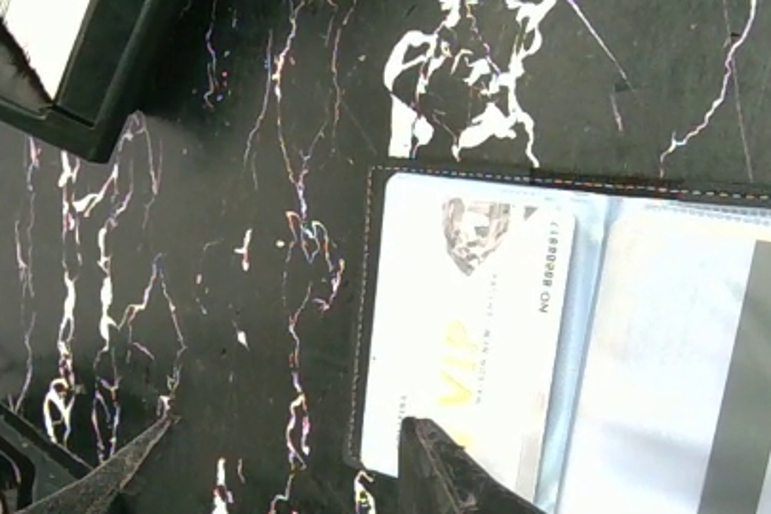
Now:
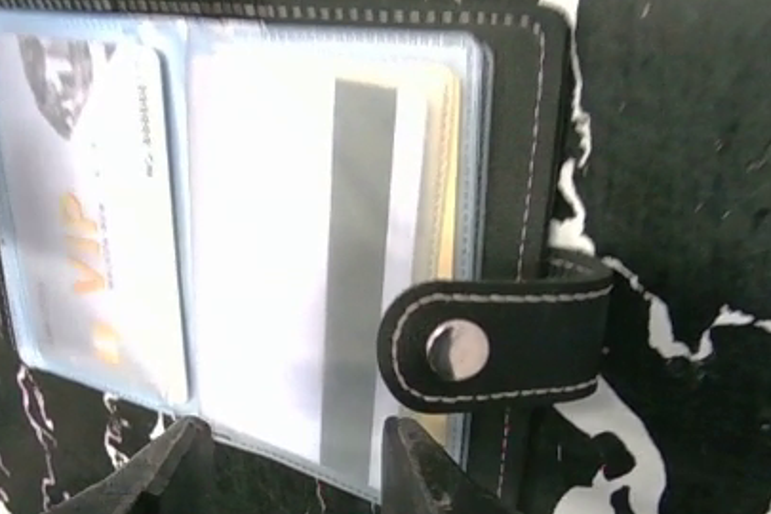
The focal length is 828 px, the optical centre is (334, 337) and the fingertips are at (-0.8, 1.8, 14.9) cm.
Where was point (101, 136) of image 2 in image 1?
[503, 276]
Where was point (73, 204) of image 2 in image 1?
[458, 330]
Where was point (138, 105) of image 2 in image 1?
[546, 254]
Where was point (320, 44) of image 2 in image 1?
[732, 218]
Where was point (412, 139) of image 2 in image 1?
out of view
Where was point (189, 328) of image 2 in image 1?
[551, 441]
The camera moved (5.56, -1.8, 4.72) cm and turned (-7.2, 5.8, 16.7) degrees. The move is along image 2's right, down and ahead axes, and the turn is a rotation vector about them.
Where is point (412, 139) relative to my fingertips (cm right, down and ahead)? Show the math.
Match in image 1: out of view, so can't triangulate
Depth by eye ~ 14.5 cm
Right of the camera = (x - centre x) * depth / focal length = (412 - 334) * 14.5 / 828 = 1.4 cm
Down from the camera = (y - centre y) * depth / focal length = (139 - 337) * 14.5 / 828 = -3.5 cm
Offset = (right, down, depth) - fingertips = (1.4, -3.5, 14.5) - (-0.8, 1.8, 14.9) = (2.2, -5.3, -0.4) cm
If I closed now, would that point be between the fingertips? no
